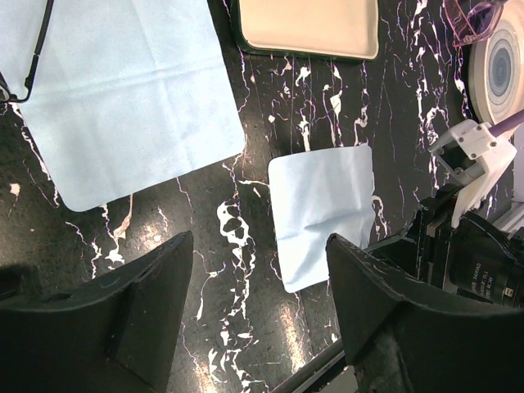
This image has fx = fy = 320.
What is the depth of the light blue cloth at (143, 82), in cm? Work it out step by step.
Physical size ≈ 13.7 cm
Opposite edges: (25, 118), (222, 60)
Size in pixels = √((222 - 25)² + (118 - 60)²) = 205 px
Distance from the camera = focal length × physical size / size in pixels = 320 × 13.7 / 205 = 21.4 cm
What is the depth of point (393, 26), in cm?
35.0
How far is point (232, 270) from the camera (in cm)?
27.5
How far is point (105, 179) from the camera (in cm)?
21.0
